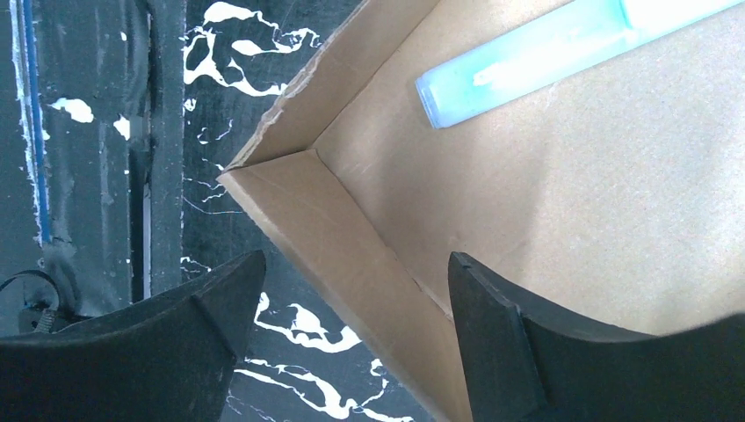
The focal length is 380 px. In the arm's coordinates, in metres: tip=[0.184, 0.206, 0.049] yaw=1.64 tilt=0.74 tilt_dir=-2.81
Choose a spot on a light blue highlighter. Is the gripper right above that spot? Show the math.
Light blue highlighter: pixel (590, 30)
Where the gripper would land: (353, 260)
Offset right in the image ≈ 0.084 m
Offset up in the image ≈ 0.083 m
Image right, in the arm's axes = (cos(yaw), sin(yaw)) = (cos(1.64), sin(1.64)) = (-0.069, 0.998)
Image up, in the arm's axes = (-sin(yaw), cos(yaw)) = (-0.998, -0.069)
Move = offset right × image right + offset up × image up = 0.084 × (-0.069, 0.998) + 0.083 × (-0.998, -0.069) = (-0.089, 0.078) m
New position = tip + move = (0.184, 0.206) + (-0.089, 0.078) = (0.095, 0.284) m
Distance to move = √((-0.089)² + 0.078²) = 0.118 m
Lined up (within 0.02 m)? 0.118 ≥ 0.02, so no
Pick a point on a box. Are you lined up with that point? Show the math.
Box: pixel (581, 186)
Where the gripper would land: (353, 260)
Offset right in the image ≈ 0.089 m
Offset up in the image ≈ 0.027 m
Image right, in the arm's axes = (cos(yaw), sin(yaw)) = (cos(1.64), sin(1.64)) = (-0.069, 0.998)
Image up, in the arm's axes = (-sin(yaw), cos(yaw)) = (-0.998, -0.069)
Move = offset right × image right + offset up × image up = 0.089 × (-0.069, 0.998) + 0.027 × (-0.998, -0.069) = (-0.033, 0.087) m
New position = tip + move = (0.184, 0.206) + (-0.033, 0.087) = (0.151, 0.293) m
Distance to move = √((-0.033)² + 0.087²) = 0.093 m
Lined up (within 0.02 m)? 0.093 ≥ 0.02, so no
